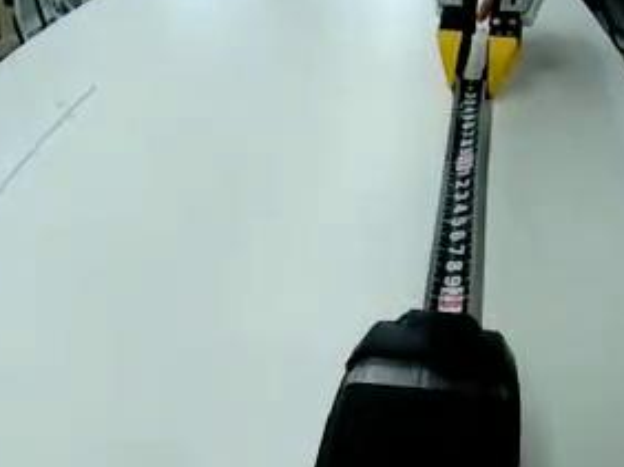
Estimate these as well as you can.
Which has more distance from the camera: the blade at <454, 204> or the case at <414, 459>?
The blade lies farther out.
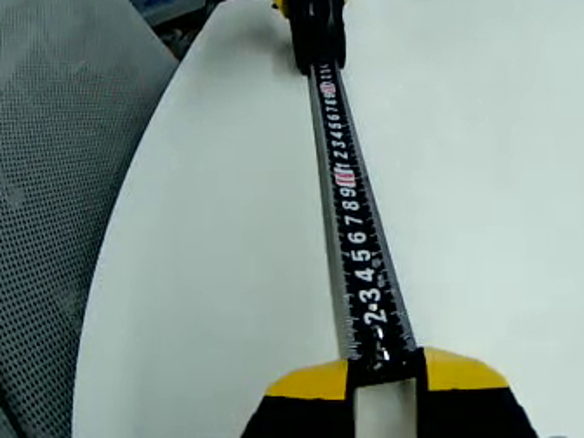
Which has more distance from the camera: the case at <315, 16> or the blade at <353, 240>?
The case lies farther out.
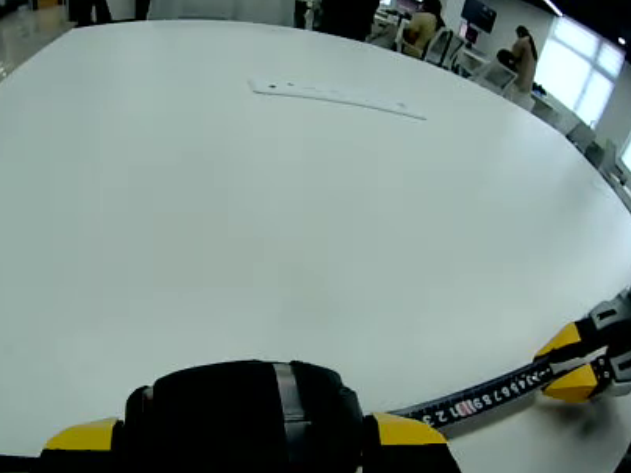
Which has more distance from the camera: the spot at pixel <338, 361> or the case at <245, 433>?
The spot at pixel <338, 361> lies farther out.
